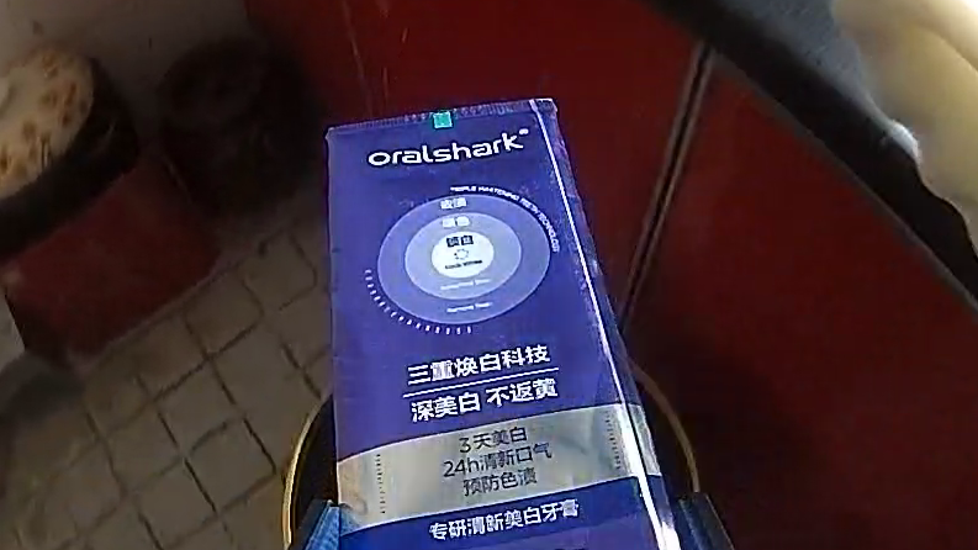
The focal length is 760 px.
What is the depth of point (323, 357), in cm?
98.5
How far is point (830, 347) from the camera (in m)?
0.358
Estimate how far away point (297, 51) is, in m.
0.911
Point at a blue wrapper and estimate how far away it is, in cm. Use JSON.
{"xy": [508, 546], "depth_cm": 10.9}
